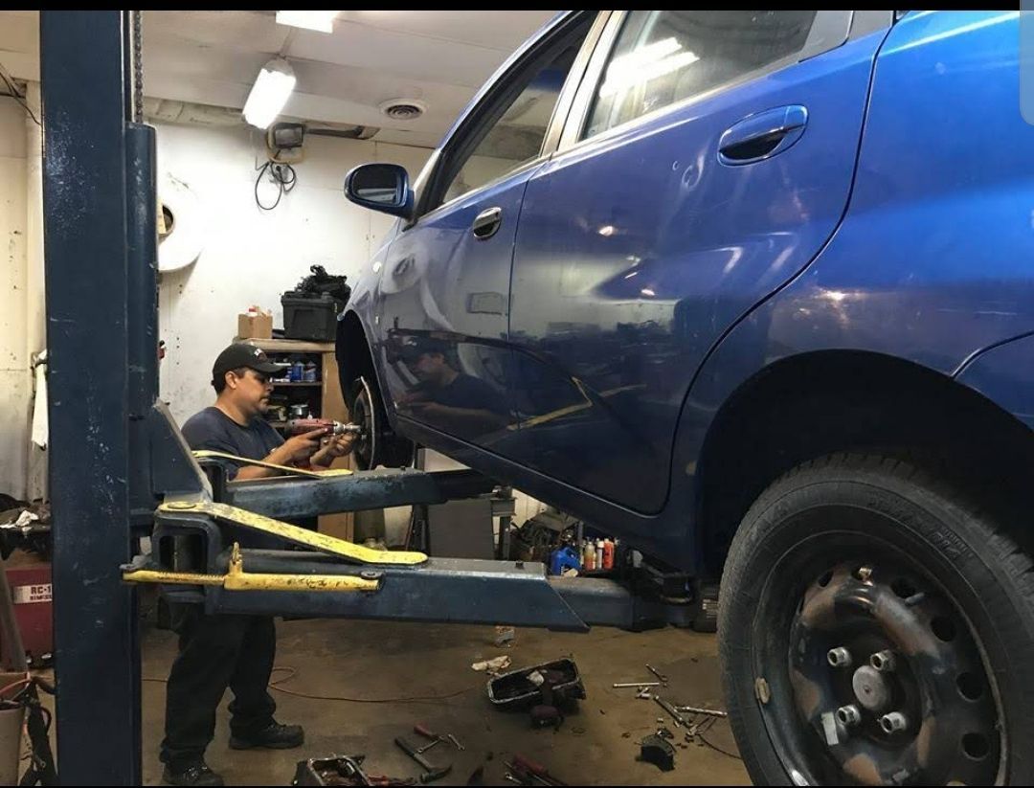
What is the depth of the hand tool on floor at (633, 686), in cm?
322.7
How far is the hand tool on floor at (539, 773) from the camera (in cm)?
224.0
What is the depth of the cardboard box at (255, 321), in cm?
515.6
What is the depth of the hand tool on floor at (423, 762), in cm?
245.5
